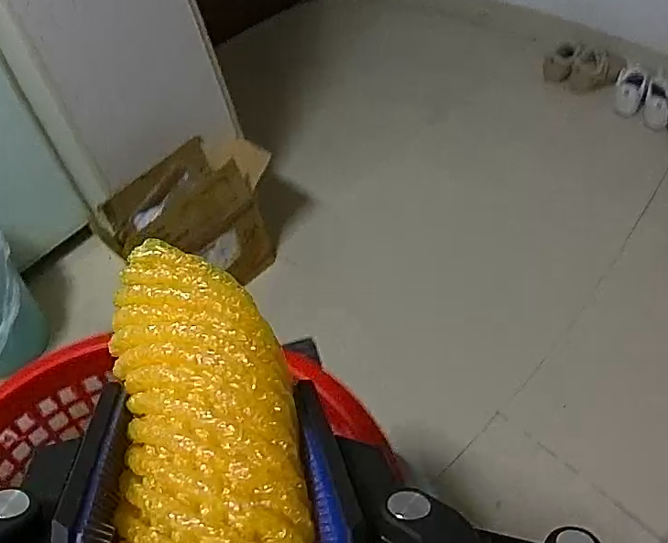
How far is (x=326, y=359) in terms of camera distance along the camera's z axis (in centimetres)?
100.7

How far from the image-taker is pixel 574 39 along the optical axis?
1557mm

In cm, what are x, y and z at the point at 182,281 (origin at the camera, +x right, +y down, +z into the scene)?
(-3.2, 0.2, 11.9)

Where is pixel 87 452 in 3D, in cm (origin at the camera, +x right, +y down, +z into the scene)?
(-3.9, 3.0, 8.2)

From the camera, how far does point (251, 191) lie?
104.7 centimetres

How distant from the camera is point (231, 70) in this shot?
5.933ft

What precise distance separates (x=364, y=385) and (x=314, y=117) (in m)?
0.843

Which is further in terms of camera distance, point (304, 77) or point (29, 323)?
point (304, 77)

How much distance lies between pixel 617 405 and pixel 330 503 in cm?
93.5

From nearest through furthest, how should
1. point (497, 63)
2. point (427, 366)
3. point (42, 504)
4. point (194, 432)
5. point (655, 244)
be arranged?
point (42, 504) → point (194, 432) → point (427, 366) → point (655, 244) → point (497, 63)

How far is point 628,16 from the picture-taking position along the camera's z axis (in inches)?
54.18

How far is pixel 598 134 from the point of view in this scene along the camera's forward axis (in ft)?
4.259

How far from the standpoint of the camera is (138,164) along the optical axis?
1.028 meters

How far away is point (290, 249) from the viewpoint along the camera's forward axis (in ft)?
3.933

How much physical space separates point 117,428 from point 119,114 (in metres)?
0.969

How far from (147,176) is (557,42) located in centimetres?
134.7

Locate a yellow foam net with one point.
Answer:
[206, 450]

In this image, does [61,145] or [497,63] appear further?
[497,63]
